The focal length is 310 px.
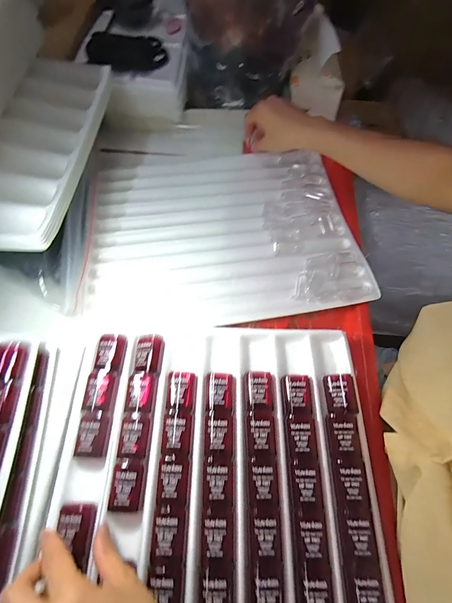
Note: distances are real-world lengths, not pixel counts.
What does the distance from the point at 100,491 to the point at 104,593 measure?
0.093 m

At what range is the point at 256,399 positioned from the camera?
32.1 centimetres

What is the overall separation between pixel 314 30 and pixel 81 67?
385 millimetres

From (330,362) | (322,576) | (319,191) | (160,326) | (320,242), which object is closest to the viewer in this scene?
(322,576)

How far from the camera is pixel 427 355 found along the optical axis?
1.085ft

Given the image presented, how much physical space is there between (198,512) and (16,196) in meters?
0.378

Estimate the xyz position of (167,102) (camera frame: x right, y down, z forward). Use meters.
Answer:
(-0.100, -0.341, 0.528)

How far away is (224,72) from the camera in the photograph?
0.503m

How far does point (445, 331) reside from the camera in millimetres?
329

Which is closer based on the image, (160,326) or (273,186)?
(160,326)

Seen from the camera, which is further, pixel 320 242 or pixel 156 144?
pixel 156 144

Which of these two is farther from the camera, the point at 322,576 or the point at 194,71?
the point at 194,71

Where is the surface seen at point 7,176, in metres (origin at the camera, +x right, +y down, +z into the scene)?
(-0.252, -0.145, 0.356)

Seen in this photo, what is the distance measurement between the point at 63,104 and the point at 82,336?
314 mm

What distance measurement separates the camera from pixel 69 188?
370 mm

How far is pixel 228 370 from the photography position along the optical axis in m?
0.345

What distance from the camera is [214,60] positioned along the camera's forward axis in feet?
1.609

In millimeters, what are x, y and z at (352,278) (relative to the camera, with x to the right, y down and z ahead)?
(176, -31, 426)

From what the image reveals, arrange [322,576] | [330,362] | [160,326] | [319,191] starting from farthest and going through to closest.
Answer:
[319,191]
[160,326]
[330,362]
[322,576]

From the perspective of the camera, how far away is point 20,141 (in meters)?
0.378

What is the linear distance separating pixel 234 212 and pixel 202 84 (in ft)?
0.777

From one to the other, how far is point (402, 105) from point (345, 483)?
1540 mm

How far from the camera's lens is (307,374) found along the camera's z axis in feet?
1.124
